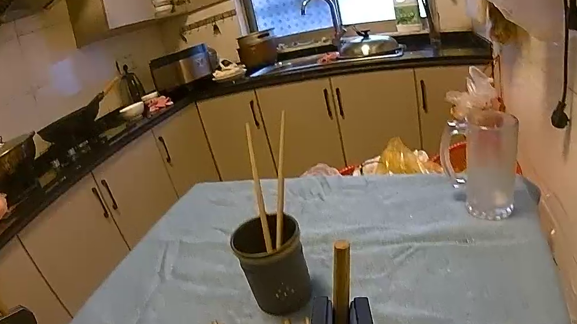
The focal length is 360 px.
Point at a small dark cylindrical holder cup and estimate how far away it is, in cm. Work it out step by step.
Location: (278, 275)
Edge pixels: (243, 271), (304, 258)
Size in the image = √((304 - 243)² + (271 - 258)²) = 62 px
Real size ≈ 7.1 cm
Distance from the camera = focal length × real size / size in the image = 360 × 7.1 / 62 = 41.2 cm
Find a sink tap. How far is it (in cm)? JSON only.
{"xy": [335, 20], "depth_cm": 183.6}
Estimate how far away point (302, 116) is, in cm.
159.9
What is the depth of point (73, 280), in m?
0.966
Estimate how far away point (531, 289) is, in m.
0.377
